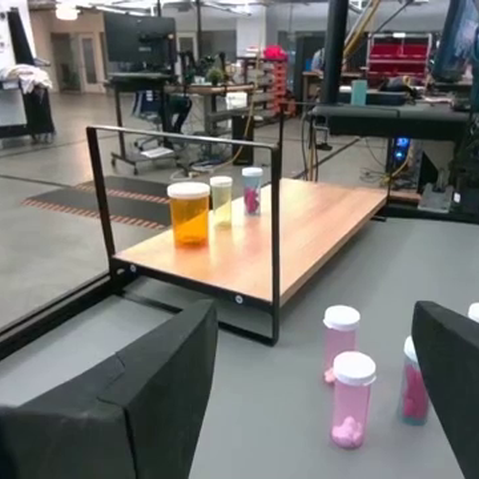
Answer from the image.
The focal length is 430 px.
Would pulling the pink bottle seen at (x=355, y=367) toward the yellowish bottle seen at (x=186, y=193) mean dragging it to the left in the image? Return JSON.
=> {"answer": "yes"}
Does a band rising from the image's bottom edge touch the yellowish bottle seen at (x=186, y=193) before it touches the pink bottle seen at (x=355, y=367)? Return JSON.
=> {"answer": "no"}
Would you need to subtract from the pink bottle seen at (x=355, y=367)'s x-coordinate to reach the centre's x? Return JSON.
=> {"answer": "yes"}
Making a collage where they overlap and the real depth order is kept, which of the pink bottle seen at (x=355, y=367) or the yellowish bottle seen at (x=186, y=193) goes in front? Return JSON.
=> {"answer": "the pink bottle"}
